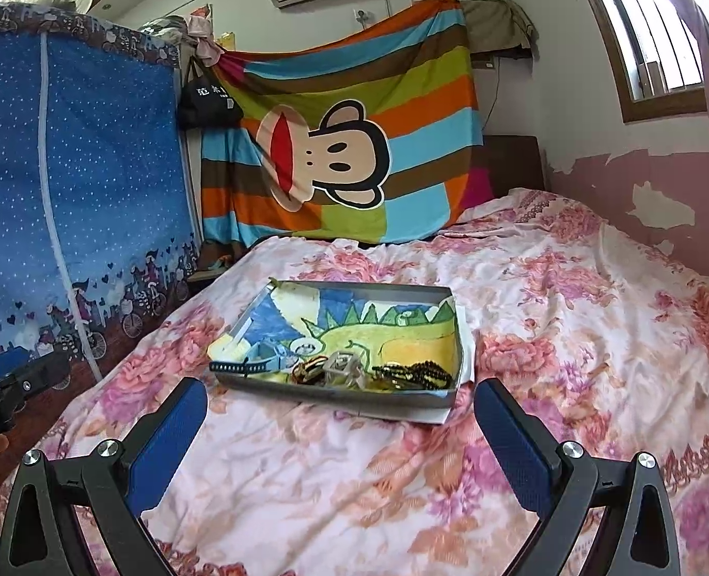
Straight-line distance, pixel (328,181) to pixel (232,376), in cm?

129.1 cm.

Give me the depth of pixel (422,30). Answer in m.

1.393 m.

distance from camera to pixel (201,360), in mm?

498 mm.

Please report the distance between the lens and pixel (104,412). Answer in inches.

13.4 in.

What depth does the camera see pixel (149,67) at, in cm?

94.4 cm.

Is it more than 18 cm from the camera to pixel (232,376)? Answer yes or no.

Yes.

